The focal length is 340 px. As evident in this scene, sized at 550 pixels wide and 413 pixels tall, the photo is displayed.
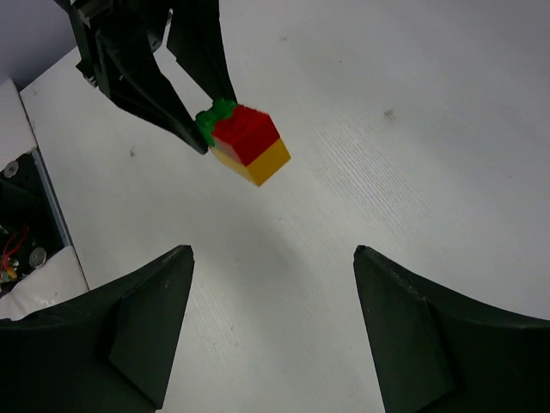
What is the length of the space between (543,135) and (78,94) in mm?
654

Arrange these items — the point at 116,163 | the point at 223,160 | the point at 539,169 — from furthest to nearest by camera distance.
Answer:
1. the point at 116,163
2. the point at 539,169
3. the point at 223,160

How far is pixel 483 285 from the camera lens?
320 mm

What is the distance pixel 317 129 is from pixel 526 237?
0.245 metres

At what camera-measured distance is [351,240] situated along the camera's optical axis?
0.367m

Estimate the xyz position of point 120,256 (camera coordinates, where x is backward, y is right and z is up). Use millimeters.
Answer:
(-444, -199, -68)

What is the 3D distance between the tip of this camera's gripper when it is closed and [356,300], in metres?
0.230

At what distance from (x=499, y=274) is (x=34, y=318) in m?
0.366

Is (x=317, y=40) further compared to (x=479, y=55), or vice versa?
(x=317, y=40)

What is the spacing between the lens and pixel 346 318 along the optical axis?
1.133 feet

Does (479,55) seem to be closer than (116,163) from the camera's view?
Yes

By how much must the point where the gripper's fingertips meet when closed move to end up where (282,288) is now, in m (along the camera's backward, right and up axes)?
(-0.224, 0.011, -0.071)

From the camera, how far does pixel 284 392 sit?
0.341m

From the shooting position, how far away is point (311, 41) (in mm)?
461

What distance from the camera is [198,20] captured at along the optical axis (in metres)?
0.203

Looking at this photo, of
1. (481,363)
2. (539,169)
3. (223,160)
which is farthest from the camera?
(539,169)

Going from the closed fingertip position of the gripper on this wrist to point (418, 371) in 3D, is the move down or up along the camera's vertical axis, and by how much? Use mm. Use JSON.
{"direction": "down", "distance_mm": 20}

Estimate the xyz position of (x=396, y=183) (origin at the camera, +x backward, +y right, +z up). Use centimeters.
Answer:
(-37.2, 13.7, 2.4)

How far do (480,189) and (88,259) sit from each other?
48.7cm

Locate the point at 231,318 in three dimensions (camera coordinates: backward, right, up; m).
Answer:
(-0.379, -0.045, -0.127)

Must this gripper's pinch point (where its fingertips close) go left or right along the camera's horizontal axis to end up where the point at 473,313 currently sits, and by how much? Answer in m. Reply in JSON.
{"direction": "right", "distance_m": 0.043}

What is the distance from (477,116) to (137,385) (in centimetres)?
40.9

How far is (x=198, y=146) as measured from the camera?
0.249m

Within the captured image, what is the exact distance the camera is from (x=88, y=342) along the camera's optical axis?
0.226ft

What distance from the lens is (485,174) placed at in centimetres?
34.8

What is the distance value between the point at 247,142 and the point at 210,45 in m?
0.071

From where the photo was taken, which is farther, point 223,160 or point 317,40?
point 317,40
